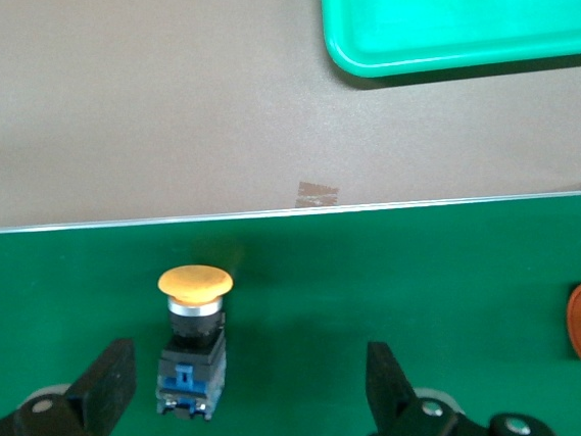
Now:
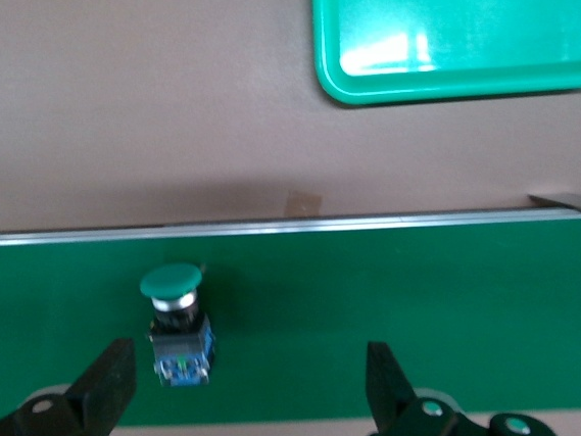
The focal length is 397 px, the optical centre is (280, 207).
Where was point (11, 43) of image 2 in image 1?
[11, 35]
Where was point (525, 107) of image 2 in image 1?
[570, 78]
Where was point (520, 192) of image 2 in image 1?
[572, 178]
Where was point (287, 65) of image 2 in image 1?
[295, 44]
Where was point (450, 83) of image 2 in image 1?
[480, 49]
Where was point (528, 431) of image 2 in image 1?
on the gripper
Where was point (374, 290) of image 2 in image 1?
[402, 285]
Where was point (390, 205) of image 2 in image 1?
[418, 197]
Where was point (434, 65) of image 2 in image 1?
[459, 36]
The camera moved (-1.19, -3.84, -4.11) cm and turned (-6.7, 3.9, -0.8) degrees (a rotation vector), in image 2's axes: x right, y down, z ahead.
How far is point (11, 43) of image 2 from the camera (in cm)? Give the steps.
Match in image 1: (11, 35)
Lens distortion: small
Without the rotation = (11, 35) rotated by (6.7, -3.9, 0.8) degrees = (-46, -39)
Shift in y = -39 - 43 = -82 px
Pixels from centre = -39 - 207 = -246 px
Depth = (focal length * move down - pixels from centre * move ahead) / shift = (397 * (-3.84) - (-246) * (-4.11)) / (-82) = (-1524.48 - 1011.06) / (-82) = -2535.54 / (-82) = 30.9 cm
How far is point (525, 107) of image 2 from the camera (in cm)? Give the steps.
Match in image 1: (570, 78)
Lens distortion: small
Without the rotation = (570, 78) rotated by (6.7, -3.9, 0.8) degrees = (544, 36)
Shift in y = 36 - 107 = -71 px
Pixels from centre = 36 - 207 = -171 px
Depth = (focal length * move down - pixels from centre * move ahead) / shift = (397 * (-3.84) - (-171) * (-4.11)) / (-71) = (-1524.48 - 702.81) / (-71) = -2227.29 / (-71) = 31.4 cm
